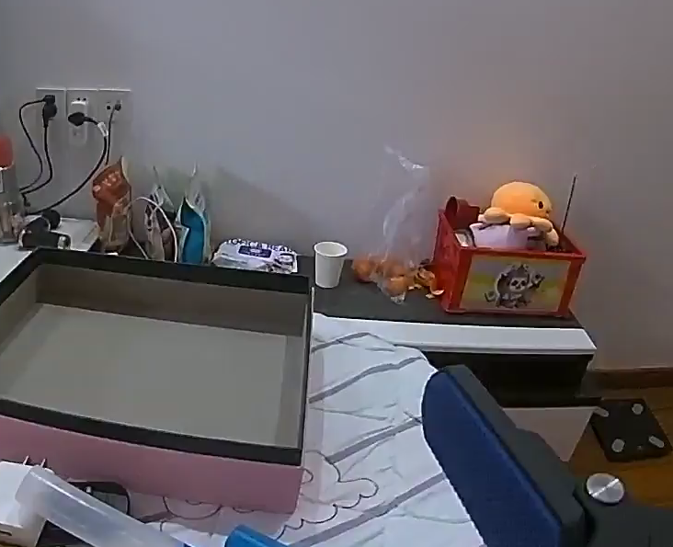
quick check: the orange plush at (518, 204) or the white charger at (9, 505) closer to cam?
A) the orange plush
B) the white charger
B)
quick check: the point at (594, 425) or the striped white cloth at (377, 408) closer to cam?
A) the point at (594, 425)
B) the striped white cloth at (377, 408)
B)
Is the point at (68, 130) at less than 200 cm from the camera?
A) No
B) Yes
B)
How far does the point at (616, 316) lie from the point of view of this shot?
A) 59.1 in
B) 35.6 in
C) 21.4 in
A)
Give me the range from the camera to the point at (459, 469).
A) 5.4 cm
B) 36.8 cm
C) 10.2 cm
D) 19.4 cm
C)
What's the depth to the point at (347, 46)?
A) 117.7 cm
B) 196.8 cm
A)
